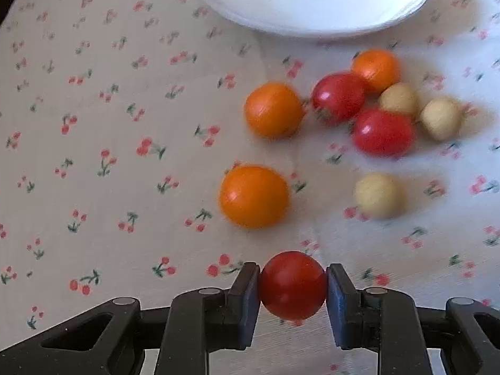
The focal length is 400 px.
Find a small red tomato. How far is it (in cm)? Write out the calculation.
Pixel: (292, 282)
Edges: (292, 251), (292, 320)
Size in pixels = 320 - 251 = 69 px
Actual size ≈ 2.7 cm
Depth = focal length * actual size / size in pixels = 400 * 2.7 / 69 = 15.7 cm
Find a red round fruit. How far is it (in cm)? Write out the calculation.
Pixel: (383, 134)
Edges: (380, 155), (387, 111)
Size in pixels = sqrt((387 - 380)^2 + (155 - 111)^2) = 45 px
Actual size ≈ 2.6 cm
Depth = focal length * actual size / size in pixels = 400 * 2.6 / 45 = 23.1 cm
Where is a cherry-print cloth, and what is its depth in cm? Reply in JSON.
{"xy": [101, 132], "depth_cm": 24.0}
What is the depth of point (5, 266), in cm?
19.2
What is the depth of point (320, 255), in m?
0.209
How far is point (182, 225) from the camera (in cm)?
21.4
